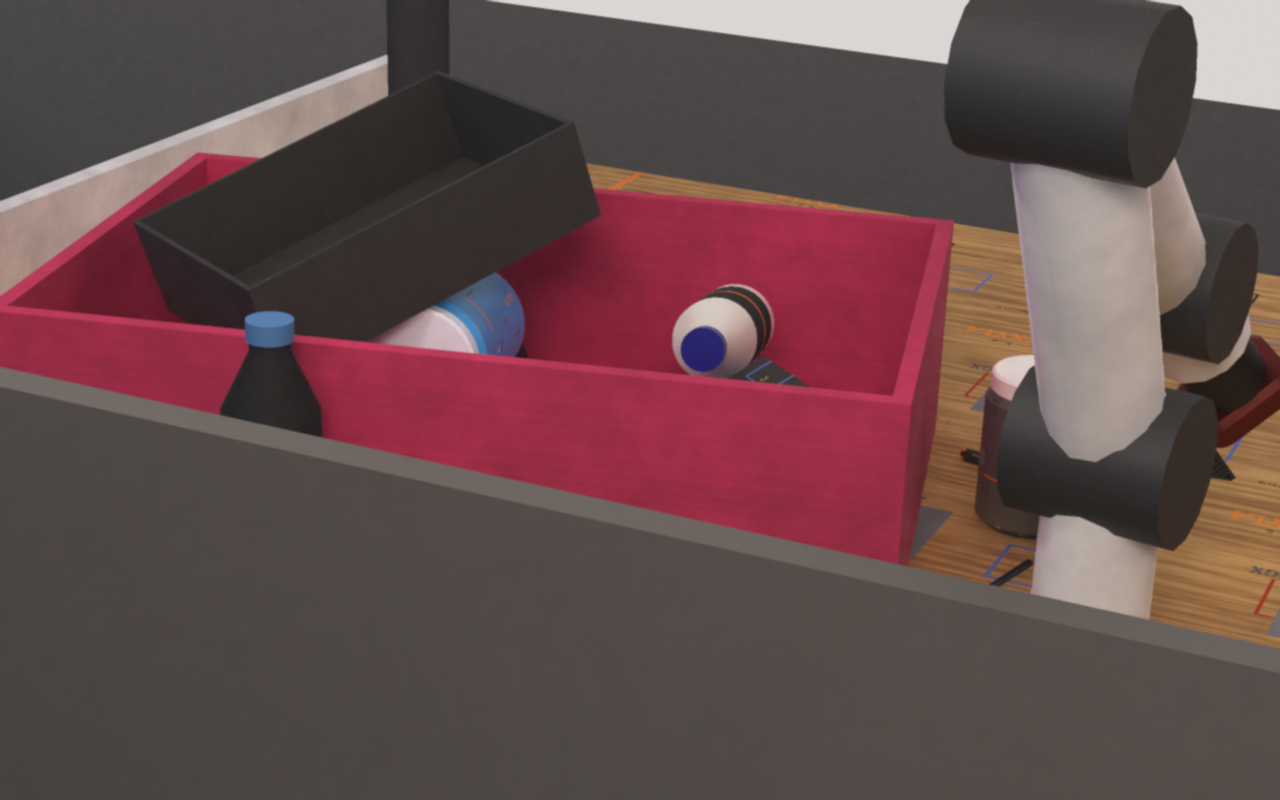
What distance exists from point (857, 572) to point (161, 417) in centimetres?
32.0

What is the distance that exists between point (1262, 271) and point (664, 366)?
2.962 m

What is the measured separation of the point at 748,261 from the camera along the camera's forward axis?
188.7 cm

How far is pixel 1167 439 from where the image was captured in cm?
131.6

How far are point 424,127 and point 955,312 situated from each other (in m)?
0.584

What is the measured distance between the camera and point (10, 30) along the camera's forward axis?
609.5 cm

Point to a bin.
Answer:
(361, 191)

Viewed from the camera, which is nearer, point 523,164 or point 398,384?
point 398,384

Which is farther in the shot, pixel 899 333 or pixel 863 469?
pixel 899 333

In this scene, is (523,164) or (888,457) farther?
(523,164)

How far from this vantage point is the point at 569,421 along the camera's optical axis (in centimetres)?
153.6

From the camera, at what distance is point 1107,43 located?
45.32 inches

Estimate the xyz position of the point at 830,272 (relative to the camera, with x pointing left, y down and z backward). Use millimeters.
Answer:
(-146, -97, -1878)

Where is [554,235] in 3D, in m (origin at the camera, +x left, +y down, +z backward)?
(0.059, -0.113, -1.690)

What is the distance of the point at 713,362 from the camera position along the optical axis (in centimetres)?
165.4

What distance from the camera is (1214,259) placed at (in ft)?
4.795

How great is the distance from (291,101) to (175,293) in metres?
0.710

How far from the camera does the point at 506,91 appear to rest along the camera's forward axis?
571.6 centimetres
